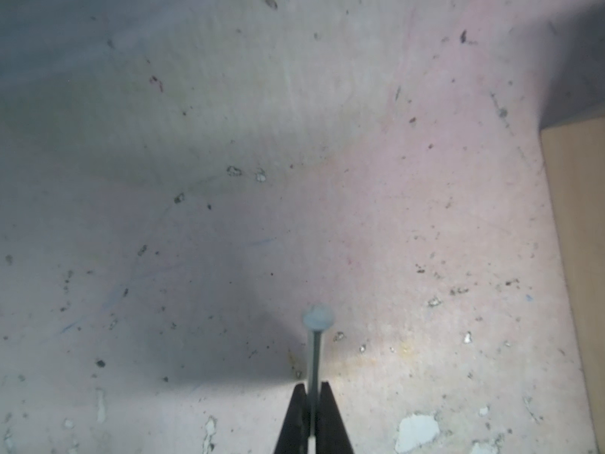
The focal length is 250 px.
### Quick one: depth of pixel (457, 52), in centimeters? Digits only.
8.3

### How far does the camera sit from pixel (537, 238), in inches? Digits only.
3.6

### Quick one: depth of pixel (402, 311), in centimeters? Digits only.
9.6

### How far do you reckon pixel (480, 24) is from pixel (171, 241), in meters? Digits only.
0.121

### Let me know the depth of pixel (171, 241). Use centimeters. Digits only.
9.2

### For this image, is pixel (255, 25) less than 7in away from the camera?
yes

